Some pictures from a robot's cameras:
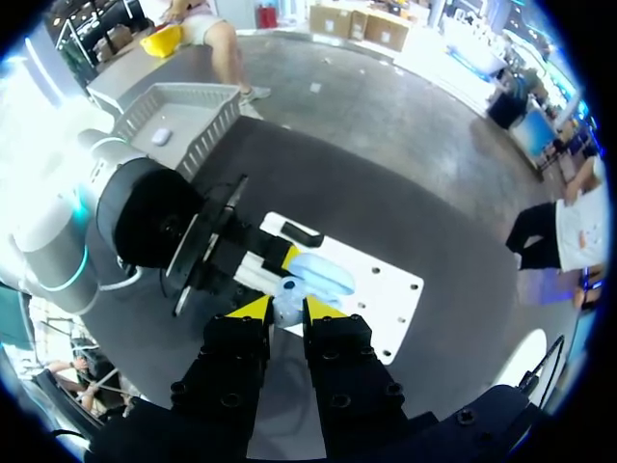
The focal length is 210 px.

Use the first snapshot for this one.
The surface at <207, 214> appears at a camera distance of 0.146 meters.
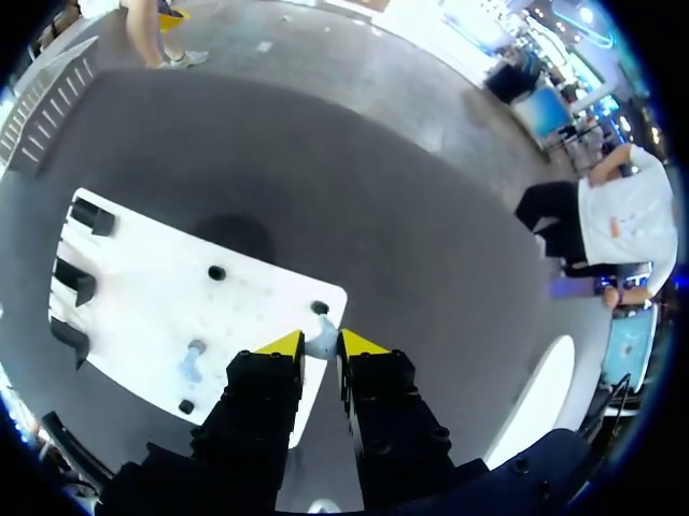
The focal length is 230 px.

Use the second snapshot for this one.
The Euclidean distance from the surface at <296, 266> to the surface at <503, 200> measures 0.301 meters.
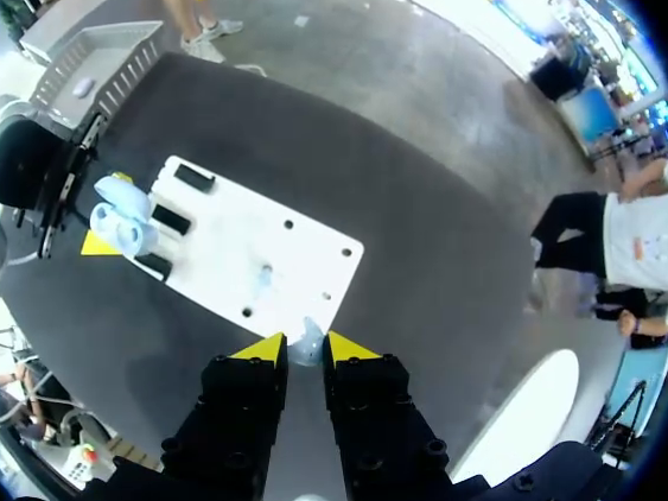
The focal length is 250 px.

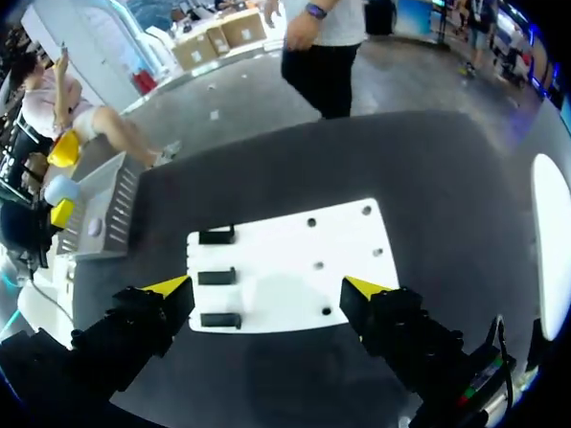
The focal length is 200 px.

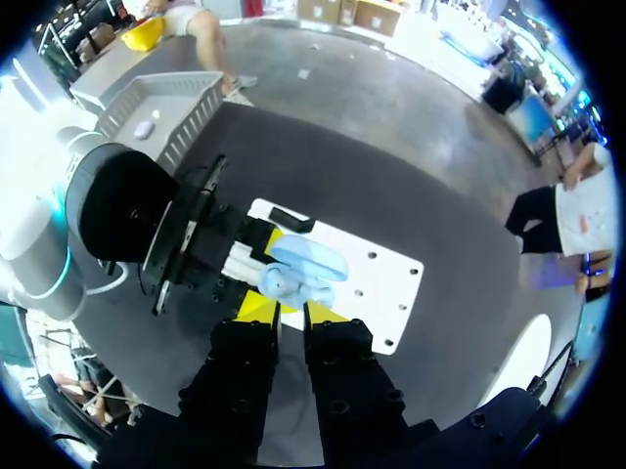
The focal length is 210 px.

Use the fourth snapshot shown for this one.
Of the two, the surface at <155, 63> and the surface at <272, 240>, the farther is the surface at <155, 63>.
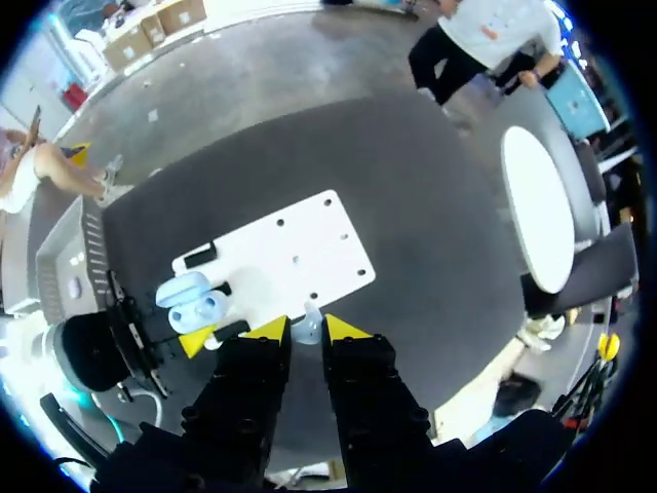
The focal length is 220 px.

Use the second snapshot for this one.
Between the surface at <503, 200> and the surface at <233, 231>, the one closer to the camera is the surface at <233, 231>.
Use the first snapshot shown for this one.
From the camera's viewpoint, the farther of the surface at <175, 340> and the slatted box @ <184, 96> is the slatted box @ <184, 96>.
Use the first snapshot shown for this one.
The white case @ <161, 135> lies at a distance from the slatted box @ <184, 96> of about 0.132 meters.
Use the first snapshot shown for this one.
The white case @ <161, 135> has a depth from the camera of 0.378 meters.
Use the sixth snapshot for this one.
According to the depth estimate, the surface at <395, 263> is 0.336 meters from the camera.
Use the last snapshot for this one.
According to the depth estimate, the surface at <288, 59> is 1.280 meters from the camera.
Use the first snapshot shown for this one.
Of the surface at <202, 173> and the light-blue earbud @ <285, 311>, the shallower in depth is the light-blue earbud @ <285, 311>.
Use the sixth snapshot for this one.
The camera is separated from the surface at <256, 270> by 0.315 meters.
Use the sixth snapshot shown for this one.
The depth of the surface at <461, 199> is 0.363 meters.
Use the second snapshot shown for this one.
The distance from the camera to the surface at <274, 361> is 0.082 meters.
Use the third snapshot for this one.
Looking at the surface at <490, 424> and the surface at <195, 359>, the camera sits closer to the surface at <195, 359>.
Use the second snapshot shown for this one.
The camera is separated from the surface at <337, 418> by 0.164 meters.
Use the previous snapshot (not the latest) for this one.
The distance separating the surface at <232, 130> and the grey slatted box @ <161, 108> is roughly 0.245 meters.
